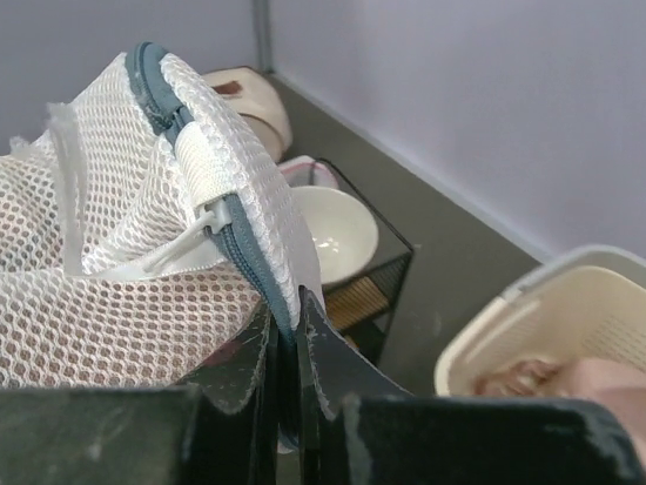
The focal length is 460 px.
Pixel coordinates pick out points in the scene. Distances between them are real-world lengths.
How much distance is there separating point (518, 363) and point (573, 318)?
3.56 inches

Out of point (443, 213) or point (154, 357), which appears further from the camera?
point (443, 213)

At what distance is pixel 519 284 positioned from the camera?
42.1cm

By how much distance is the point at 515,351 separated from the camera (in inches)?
21.59

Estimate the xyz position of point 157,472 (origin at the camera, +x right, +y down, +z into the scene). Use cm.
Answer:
(-1.1, 1.5, 3.0)

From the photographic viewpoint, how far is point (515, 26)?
0.590 m

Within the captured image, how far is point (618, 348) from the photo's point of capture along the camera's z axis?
1.627 feet

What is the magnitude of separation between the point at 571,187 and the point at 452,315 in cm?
23.9

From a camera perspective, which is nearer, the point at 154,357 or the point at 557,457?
the point at 557,457

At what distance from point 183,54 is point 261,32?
18.6cm

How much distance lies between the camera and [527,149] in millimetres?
661

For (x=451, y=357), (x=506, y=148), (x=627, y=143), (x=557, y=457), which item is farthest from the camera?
(x=506, y=148)

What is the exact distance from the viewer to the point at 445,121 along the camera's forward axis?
2.465 ft

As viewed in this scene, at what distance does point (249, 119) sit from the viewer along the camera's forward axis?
0.664m

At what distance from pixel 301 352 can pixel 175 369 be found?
53mm

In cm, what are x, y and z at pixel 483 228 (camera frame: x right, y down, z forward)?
(25.3, -2.2, 73.7)

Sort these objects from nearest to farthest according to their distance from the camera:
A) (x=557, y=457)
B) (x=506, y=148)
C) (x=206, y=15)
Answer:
(x=557, y=457) < (x=506, y=148) < (x=206, y=15)

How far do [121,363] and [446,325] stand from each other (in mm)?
540

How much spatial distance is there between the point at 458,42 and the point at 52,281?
26.14 inches

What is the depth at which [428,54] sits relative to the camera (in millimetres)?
714

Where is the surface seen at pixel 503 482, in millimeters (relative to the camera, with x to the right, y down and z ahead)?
(12, 16, 31)

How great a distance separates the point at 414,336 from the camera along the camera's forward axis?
606 millimetres
